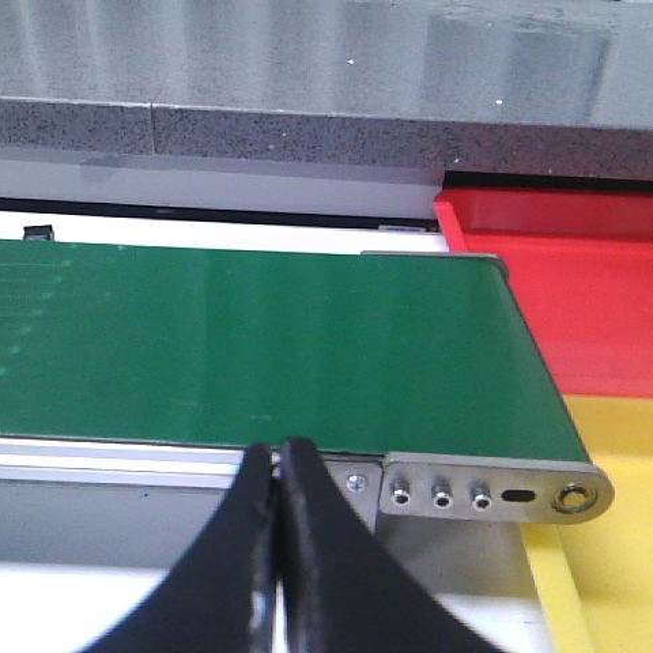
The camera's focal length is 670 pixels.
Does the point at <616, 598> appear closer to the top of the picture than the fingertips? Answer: No.
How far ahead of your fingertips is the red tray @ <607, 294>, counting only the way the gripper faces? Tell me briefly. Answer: Roughly 34.4cm ahead of the tips.
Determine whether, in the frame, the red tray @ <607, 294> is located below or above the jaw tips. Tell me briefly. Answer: The red tray @ <607, 294> appears above the jaw tips in the frame.
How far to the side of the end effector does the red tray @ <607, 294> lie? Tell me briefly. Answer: 22.3cm right or so.
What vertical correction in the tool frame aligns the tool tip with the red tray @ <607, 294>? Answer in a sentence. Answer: It's 8.2cm down.
